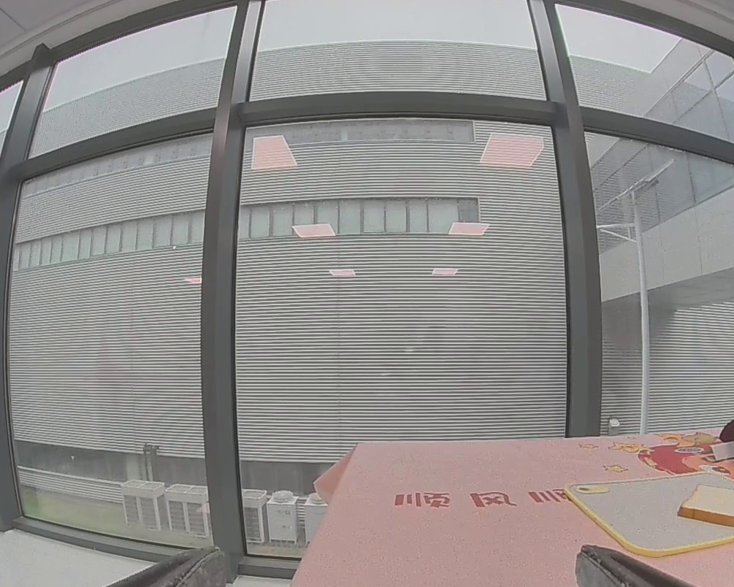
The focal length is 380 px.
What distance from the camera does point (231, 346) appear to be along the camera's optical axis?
1519 mm

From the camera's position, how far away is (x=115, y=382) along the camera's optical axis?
1534mm

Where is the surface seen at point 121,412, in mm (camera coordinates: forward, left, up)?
(1508, 1129, -501)

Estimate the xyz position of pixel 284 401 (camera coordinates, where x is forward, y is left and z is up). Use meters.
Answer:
(1.496, 0.341, -0.436)

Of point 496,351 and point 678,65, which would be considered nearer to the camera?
point 496,351

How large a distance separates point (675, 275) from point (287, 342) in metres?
1.748

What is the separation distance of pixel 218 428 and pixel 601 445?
130.6 cm

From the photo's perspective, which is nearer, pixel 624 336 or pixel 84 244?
pixel 624 336

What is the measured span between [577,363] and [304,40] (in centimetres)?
196.8

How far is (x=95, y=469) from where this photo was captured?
147.5 cm

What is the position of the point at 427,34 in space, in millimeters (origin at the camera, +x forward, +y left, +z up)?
(1737, -280, 1292)

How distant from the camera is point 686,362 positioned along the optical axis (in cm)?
136.4

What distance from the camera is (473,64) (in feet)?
5.539

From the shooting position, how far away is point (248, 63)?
5.686 feet

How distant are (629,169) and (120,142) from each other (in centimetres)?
241.0

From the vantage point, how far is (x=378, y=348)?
4.947 feet

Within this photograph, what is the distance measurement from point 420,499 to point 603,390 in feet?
4.394

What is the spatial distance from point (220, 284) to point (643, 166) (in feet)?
6.434

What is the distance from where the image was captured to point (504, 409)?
1431mm

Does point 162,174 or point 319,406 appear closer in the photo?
point 319,406

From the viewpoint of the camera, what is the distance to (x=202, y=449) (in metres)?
1.439
